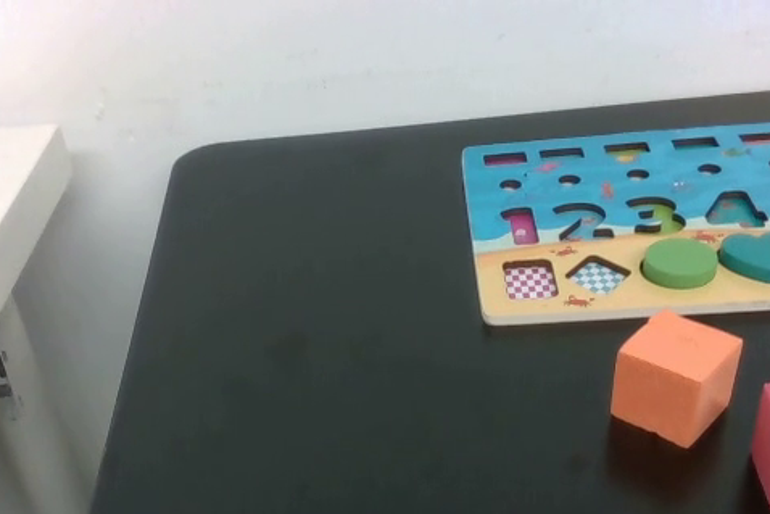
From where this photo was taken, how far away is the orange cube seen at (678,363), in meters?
0.382 m.
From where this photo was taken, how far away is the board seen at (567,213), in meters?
0.531 m.
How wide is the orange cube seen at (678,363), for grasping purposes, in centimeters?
4.9 cm.
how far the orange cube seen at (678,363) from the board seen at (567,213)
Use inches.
6.8 in.
